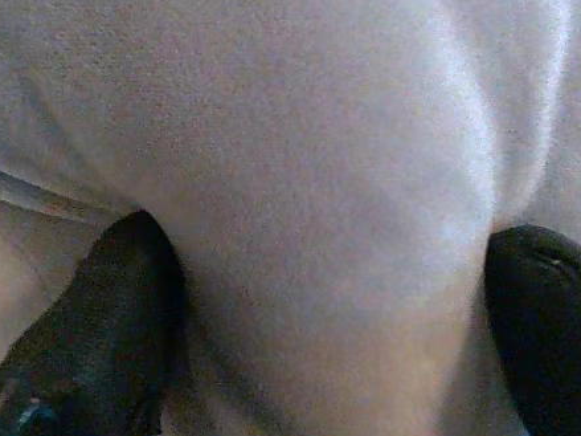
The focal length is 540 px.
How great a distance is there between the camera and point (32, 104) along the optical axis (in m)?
0.07

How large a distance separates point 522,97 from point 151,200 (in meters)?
0.06

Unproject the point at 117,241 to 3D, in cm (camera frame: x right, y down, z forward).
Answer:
(-2.4, 0.3, 7.5)

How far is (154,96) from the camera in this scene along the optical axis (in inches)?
2.60

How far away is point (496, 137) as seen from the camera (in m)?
0.08

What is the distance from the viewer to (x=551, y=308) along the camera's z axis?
0.07 metres

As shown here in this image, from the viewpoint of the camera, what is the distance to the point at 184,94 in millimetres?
66

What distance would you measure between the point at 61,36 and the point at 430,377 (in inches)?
2.67

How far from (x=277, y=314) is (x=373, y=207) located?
0.065 feet

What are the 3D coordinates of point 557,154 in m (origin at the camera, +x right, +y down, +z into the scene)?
(0.045, -0.011, 0.091)

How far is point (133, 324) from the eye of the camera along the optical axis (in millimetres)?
68

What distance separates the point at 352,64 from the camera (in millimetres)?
65

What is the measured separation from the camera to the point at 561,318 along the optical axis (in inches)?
2.88

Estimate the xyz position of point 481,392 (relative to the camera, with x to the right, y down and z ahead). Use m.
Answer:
(0.030, 0.027, 0.085)

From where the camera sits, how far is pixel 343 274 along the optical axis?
0.07 meters

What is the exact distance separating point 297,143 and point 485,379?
0.160 ft

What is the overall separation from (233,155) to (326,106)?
13 mm

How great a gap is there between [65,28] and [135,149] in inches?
0.65
